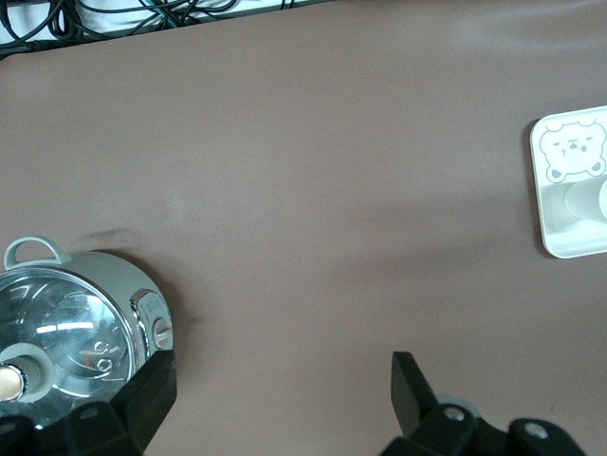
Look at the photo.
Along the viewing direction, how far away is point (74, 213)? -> About 57.6 centimeters.
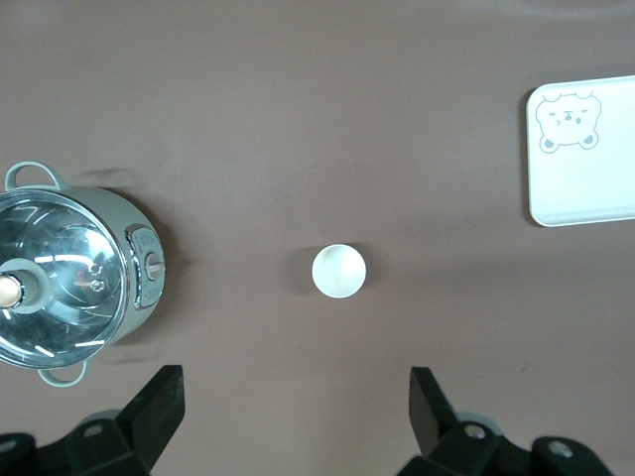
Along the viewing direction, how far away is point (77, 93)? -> About 60.2 centimeters.
